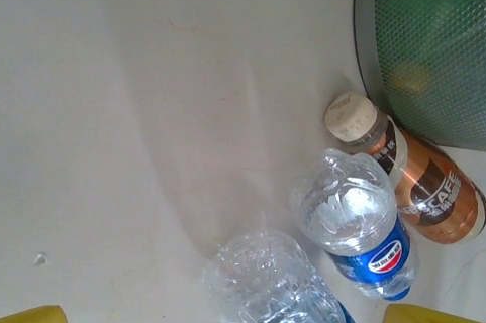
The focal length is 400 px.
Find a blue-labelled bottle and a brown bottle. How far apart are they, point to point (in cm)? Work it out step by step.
Blue-labelled bottle: at (344, 206), depth ≈ 23.3 cm
Brown bottle: at (441, 201), depth ≈ 28.9 cm
Difference in the image plane ≈ 8.9 cm
Depth difference = 28.9 − 23.3 = 5.6 cm
Straight-line distance = √(difference in the image plane² + depth difference²) = √(8.9² + 5.6²) = 10.5 cm
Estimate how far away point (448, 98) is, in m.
0.26
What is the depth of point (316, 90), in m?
0.27
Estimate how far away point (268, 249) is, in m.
0.26
